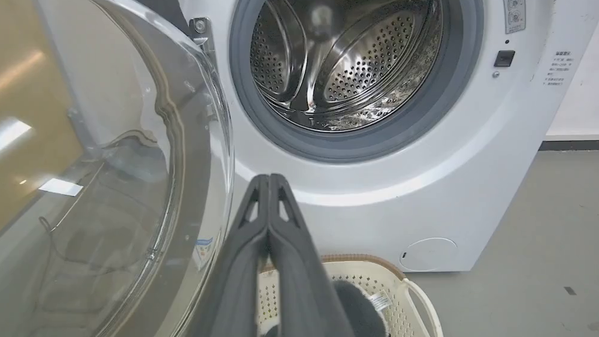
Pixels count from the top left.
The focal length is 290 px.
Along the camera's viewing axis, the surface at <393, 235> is 23 in out.
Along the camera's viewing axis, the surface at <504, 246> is 30 in out.
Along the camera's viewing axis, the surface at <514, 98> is 17 in out.
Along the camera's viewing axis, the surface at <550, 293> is 26 in out.
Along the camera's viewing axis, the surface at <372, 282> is 21 in out.
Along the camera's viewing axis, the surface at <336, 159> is 20 in out.
